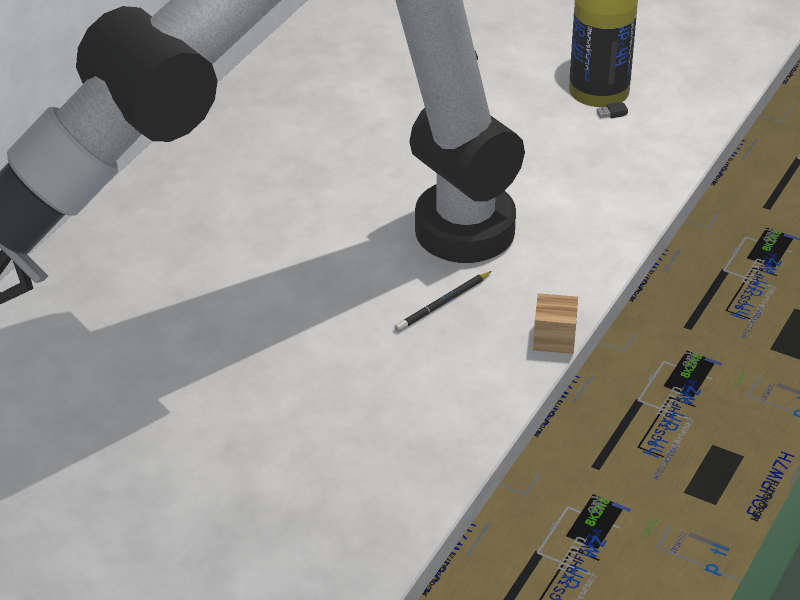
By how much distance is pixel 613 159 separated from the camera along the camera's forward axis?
6.520ft

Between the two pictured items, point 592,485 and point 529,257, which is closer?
point 529,257

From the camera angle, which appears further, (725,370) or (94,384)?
(725,370)

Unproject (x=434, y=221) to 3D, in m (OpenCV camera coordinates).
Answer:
(0.034, -0.078, 1.855)

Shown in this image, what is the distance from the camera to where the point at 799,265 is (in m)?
3.147

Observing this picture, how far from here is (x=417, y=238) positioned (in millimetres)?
1881

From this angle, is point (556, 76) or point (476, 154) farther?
point (556, 76)

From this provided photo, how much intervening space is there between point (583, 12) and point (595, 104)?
0.113 metres

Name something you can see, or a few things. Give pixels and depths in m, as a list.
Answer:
- pen [440, 301]: 1.808 m

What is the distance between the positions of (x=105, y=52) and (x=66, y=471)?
0.408 m

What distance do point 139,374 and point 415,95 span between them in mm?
515

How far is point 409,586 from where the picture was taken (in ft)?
5.092

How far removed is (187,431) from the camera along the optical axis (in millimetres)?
1688

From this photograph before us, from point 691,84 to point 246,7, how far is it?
30.10 inches

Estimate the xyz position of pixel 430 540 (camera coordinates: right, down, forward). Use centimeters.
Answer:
(2.6, 20.4, 158.9)

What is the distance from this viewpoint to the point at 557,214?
1.918 metres

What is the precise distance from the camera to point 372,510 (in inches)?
63.59

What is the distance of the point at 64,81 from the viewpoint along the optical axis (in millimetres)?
2139
